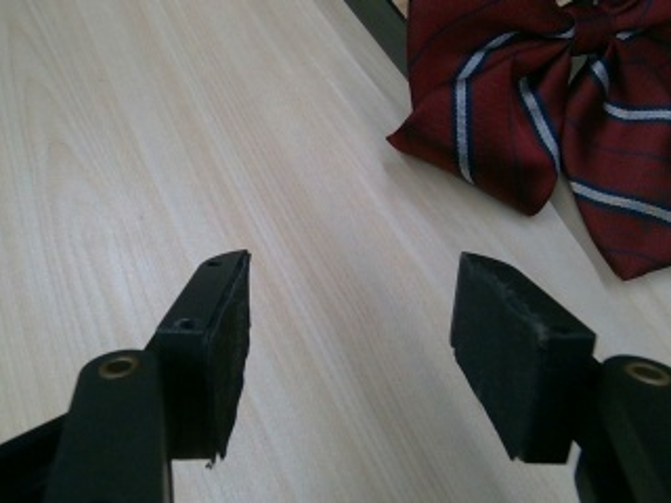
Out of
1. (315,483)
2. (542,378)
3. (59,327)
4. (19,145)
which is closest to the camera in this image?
(542,378)

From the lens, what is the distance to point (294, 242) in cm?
19.0

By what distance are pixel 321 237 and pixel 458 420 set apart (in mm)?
87

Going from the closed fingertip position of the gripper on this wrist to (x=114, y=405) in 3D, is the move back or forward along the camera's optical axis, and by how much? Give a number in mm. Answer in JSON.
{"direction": "back", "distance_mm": 53}

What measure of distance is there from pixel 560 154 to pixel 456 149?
43 millimetres

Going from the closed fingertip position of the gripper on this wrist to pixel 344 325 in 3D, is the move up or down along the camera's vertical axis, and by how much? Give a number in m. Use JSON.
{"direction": "down", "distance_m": 0.023}

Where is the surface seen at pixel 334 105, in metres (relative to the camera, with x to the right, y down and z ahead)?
(-0.001, -0.067, 0.209)

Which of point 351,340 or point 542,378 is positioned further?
point 351,340

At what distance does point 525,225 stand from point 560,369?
12.4cm

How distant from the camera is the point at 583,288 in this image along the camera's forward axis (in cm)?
17.9

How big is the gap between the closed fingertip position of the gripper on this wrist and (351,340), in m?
0.071

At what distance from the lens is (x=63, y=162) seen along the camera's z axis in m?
0.209

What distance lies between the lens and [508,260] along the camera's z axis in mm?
183

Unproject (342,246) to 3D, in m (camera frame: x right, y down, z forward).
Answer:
(0.003, -0.002, 0.189)

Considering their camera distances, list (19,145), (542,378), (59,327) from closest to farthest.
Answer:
(542,378), (59,327), (19,145)

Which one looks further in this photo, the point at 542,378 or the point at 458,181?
the point at 458,181

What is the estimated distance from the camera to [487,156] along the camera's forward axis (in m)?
0.173

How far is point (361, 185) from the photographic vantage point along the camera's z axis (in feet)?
0.644

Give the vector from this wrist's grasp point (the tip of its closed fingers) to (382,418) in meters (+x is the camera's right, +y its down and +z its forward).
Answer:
(0.015, 0.055, 0.056)

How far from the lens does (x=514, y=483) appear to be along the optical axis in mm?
160

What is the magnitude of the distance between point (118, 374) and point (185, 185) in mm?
148

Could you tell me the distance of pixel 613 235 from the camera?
0.579 feet

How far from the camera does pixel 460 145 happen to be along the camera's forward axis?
17.2 centimetres

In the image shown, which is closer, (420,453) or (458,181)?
(420,453)

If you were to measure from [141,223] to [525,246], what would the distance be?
0.530ft

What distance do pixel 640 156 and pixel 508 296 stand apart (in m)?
0.133

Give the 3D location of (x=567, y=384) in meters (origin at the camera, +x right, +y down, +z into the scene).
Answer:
(0.037, 0.021, 0.075)
